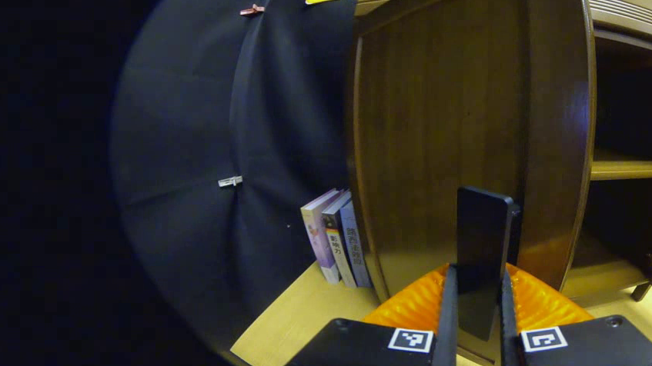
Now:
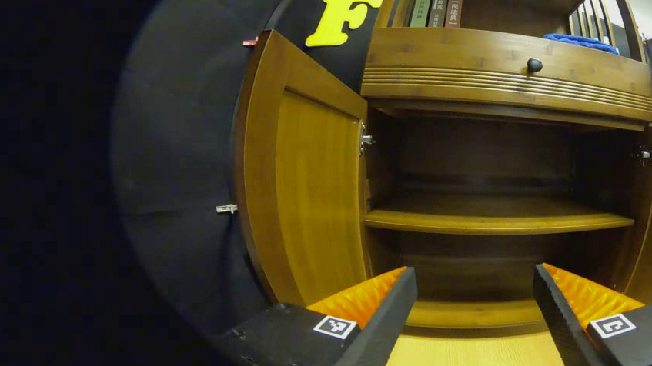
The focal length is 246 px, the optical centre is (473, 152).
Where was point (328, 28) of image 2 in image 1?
out of view
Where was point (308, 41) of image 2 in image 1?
[308, 0]
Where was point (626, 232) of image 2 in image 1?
out of view
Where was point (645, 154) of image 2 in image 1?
out of view
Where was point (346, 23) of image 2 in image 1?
out of view
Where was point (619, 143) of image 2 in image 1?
out of view
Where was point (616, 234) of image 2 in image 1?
out of view
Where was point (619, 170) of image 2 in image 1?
out of view
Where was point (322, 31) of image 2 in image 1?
out of view
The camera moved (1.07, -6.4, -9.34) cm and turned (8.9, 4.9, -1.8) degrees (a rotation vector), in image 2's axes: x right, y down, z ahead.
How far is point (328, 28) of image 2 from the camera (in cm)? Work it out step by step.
In image 1: out of view, so can't triangulate
Estimated depth ≈ 72.2 cm
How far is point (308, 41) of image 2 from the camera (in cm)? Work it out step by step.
In image 1: (308, 0)
Lens distortion: too large to triangulate
Estimated depth ≈ 69.9 cm
